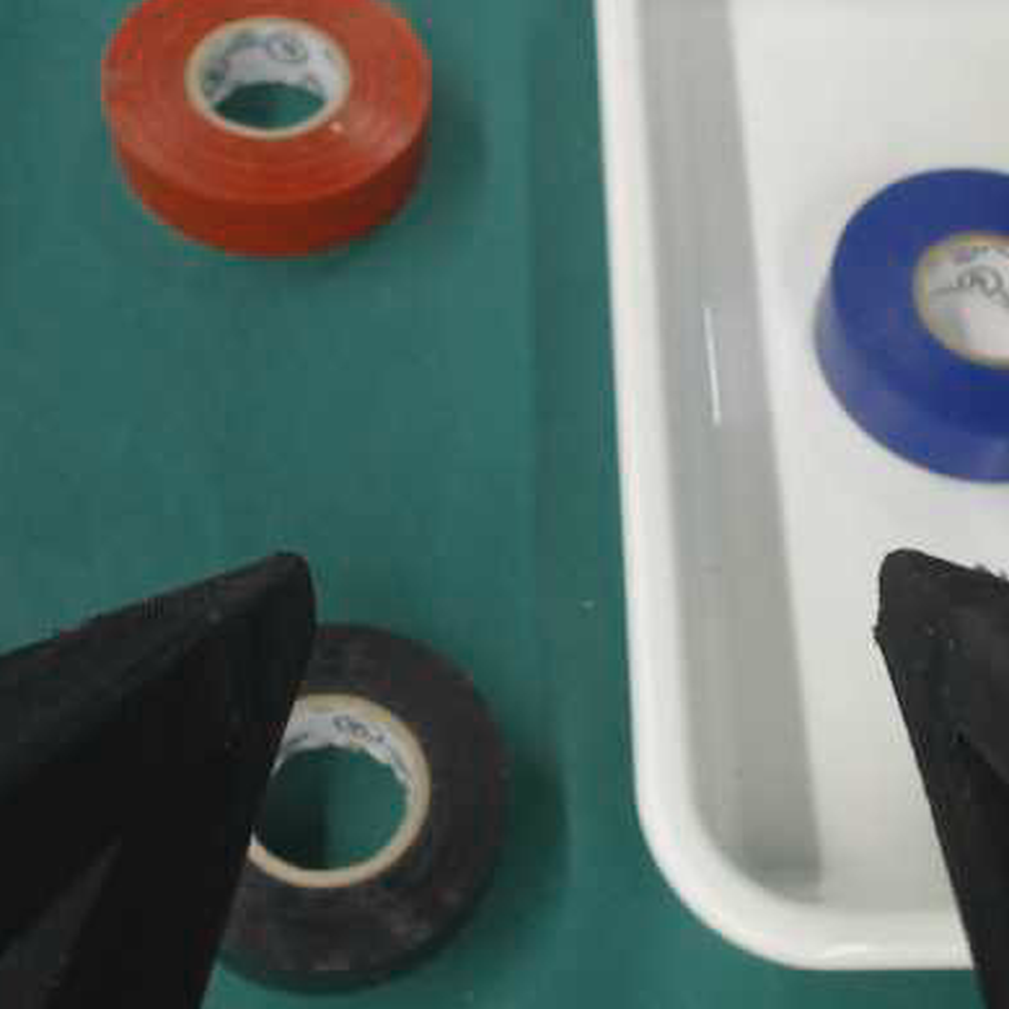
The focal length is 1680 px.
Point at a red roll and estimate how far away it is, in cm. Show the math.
Location: (296, 190)
Opposite edges: (104, 109), (428, 109)
Size in pixels = 428 - 104 = 324 px
Actual size ≈ 6.9 cm
Distance = focal length · actual size / size in pixels = 1680 · 6.9 / 324 = 35.8 cm
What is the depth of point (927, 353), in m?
0.357
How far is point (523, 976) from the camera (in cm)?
30.3
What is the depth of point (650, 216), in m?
0.340
